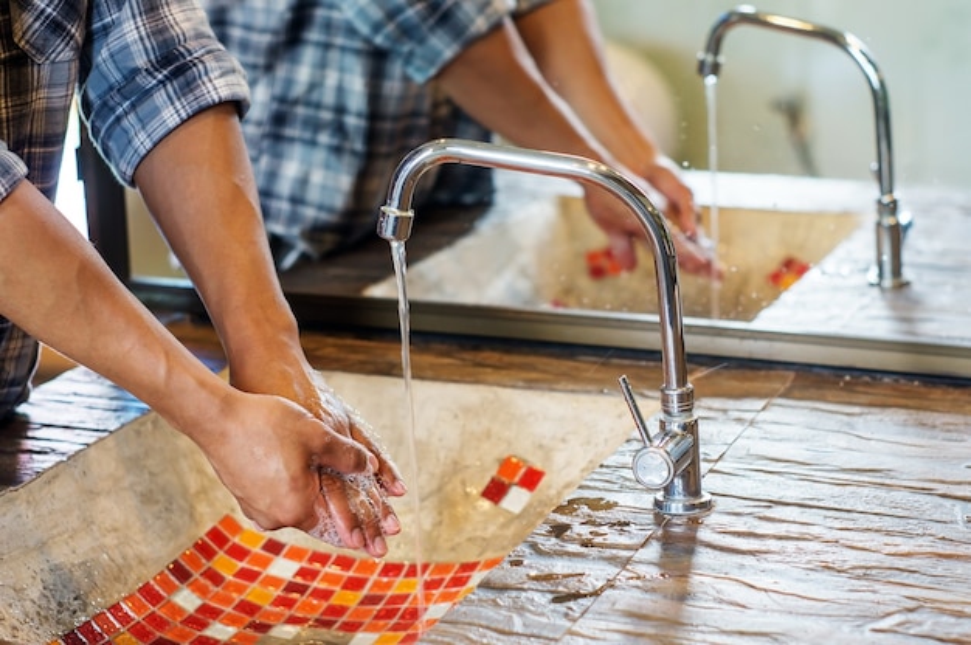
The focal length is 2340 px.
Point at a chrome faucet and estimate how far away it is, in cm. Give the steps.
Location: (678, 394)
Endpoints: (461, 140), (709, 506)
Size in the image = √((709 - 461)² + (506 - 140)²) = 442 px
True size ≈ 33.0 cm
Depth = focal length · true size / size in the image = 2340 · 33.0 / 442 = 174.7 cm
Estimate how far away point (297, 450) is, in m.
1.708
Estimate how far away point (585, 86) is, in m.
2.345
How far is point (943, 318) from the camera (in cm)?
209.3
